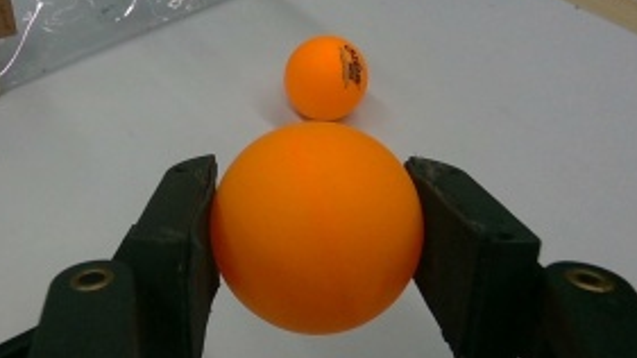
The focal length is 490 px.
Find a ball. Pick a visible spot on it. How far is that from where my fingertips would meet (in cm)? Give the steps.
Where the fingertips would meet: pixel (310, 195), depth ≈ 11.2 cm
Ball: pixel (327, 71), depth ≈ 22.0 cm
Forward = object depth - fingertip depth = 22.0 - 11.2 = 10.8 cm
Right of the fingertips ≈ 1.6 cm
Down from the fingertips ≈ -4.9 cm
Total distance = √(forward² + right² + down²) = √(10.8² + 1.6² + (-4.9)²) = 12.0 cm
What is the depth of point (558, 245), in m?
0.204
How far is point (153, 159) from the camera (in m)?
0.225
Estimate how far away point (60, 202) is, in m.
0.207
